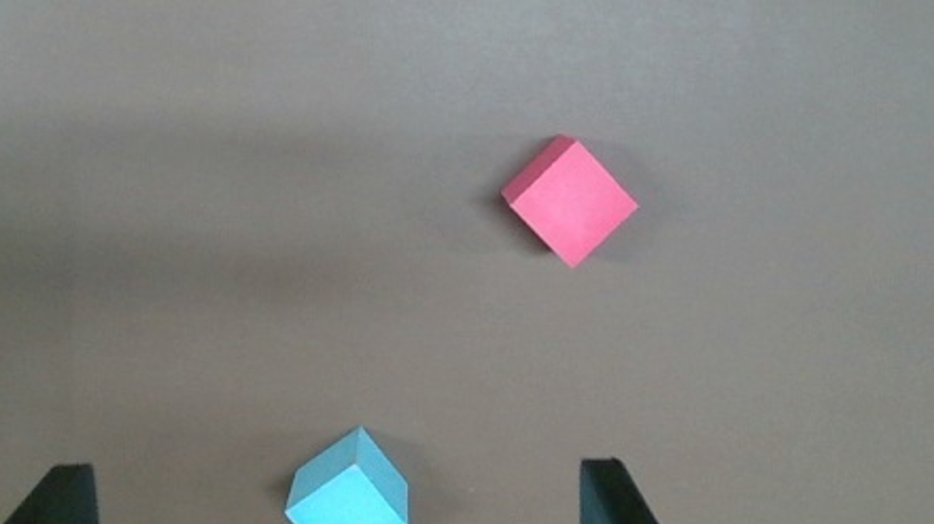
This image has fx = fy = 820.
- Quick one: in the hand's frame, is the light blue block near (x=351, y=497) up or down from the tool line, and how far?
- 0.201 m down
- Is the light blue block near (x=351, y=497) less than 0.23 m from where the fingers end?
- No
